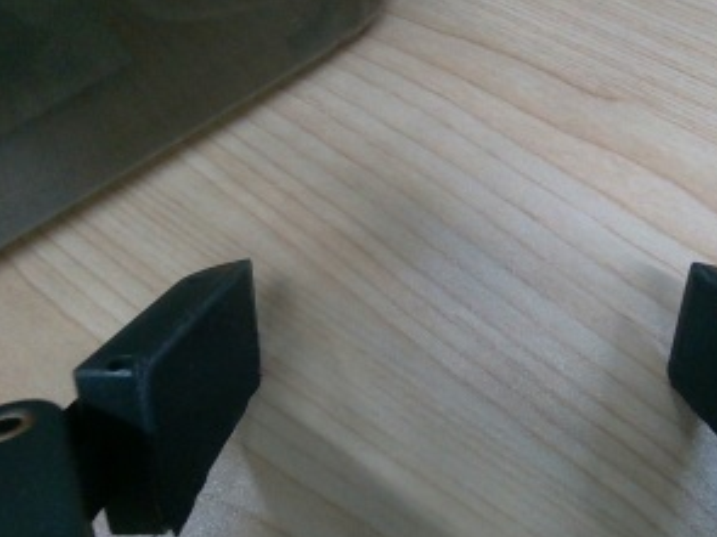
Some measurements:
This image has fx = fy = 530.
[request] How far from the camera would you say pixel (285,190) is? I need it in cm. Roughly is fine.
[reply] It's 12 centimeters away.
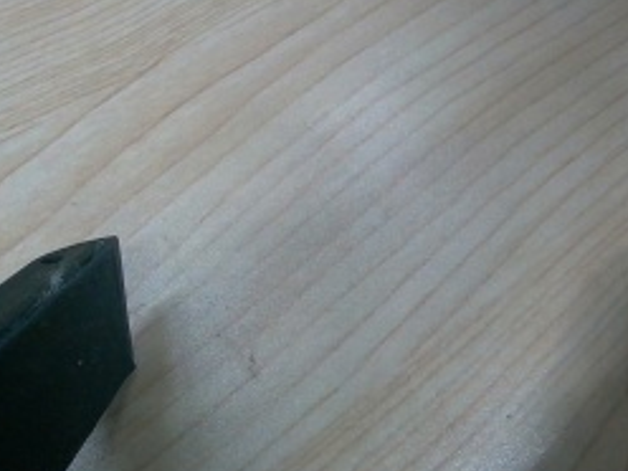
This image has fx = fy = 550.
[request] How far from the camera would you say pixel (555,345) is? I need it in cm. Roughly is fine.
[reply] It's 10 centimeters away.
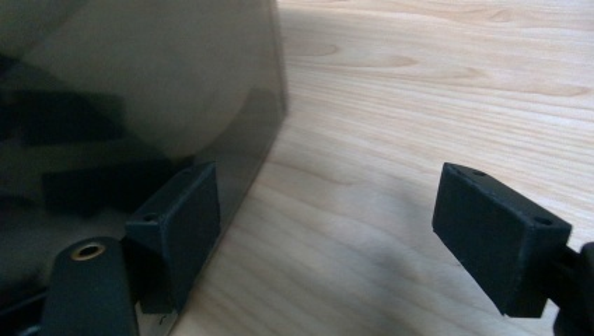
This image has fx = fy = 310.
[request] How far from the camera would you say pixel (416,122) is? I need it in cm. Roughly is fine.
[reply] It's 16 centimeters away.
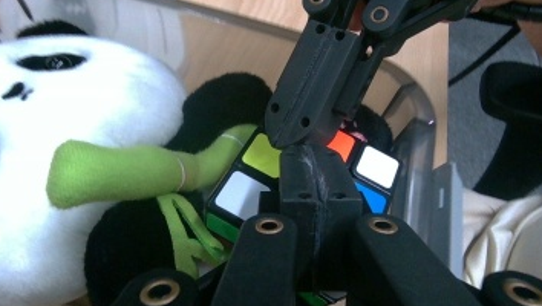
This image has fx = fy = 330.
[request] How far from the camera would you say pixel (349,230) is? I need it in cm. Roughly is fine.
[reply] It's 7 centimeters away.
